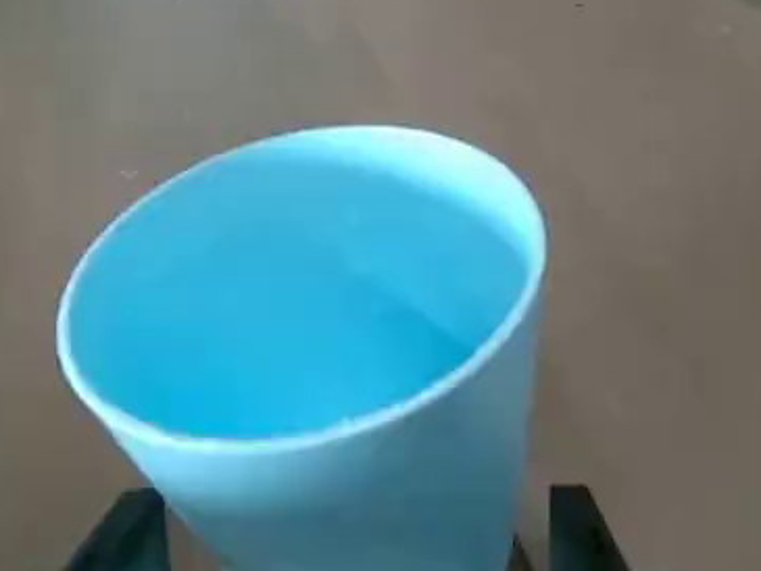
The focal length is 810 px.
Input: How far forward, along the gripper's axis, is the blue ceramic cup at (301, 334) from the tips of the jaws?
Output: 0.018m
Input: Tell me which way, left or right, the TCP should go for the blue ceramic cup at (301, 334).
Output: Left
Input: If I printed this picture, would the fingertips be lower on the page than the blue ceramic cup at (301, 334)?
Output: Yes
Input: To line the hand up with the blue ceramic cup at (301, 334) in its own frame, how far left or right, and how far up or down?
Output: Left 0.014m, up 0.030m
